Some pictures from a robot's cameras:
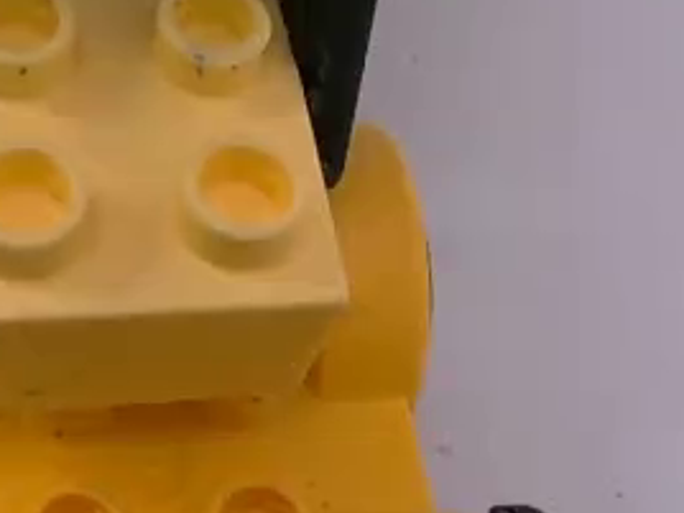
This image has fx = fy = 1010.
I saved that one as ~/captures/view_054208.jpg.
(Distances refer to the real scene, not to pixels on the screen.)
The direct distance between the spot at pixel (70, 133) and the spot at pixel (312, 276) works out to 2.2 cm.
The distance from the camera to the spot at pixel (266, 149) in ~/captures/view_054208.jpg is 7.9 cm.
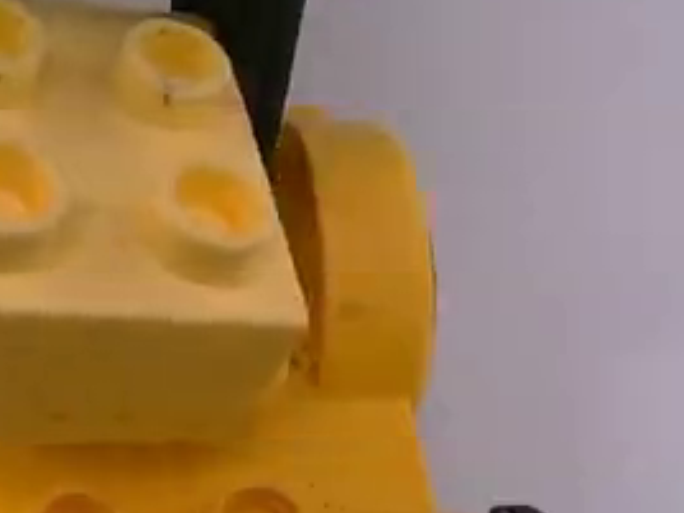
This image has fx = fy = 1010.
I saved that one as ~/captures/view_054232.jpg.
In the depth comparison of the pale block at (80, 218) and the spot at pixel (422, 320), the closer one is the pale block at (80, 218).
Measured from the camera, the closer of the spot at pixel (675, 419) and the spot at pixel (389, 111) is the spot at pixel (675, 419).
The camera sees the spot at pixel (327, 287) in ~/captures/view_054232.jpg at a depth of 9.8 cm.
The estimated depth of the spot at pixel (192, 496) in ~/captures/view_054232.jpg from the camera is 9.0 cm.
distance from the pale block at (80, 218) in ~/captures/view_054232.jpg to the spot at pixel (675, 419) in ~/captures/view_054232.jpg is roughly 8.6 cm
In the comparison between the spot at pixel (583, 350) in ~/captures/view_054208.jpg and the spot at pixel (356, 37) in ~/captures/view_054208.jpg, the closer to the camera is the spot at pixel (356, 37) in ~/captures/view_054208.jpg.
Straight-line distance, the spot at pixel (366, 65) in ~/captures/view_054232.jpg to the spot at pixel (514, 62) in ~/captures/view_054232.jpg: 2.5 cm.
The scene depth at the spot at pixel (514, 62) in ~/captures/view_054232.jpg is 16.7 cm.
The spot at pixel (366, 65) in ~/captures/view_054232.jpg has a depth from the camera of 16.0 cm.
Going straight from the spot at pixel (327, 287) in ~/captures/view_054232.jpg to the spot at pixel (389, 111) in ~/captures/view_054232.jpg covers 6.3 cm.
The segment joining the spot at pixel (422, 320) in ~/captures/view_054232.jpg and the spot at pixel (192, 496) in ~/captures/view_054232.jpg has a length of 2.9 cm.
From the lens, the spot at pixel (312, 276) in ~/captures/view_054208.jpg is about 7.7 cm away.
